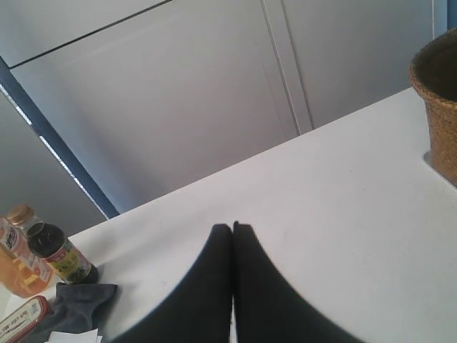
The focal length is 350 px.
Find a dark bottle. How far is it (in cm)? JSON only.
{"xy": [48, 242], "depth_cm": 70.3}
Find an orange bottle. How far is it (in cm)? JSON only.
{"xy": [26, 275], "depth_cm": 79.4}
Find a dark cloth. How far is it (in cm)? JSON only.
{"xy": [76, 301], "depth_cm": 72.1}
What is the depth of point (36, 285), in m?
0.813
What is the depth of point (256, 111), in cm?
138.0
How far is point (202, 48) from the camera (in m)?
1.223
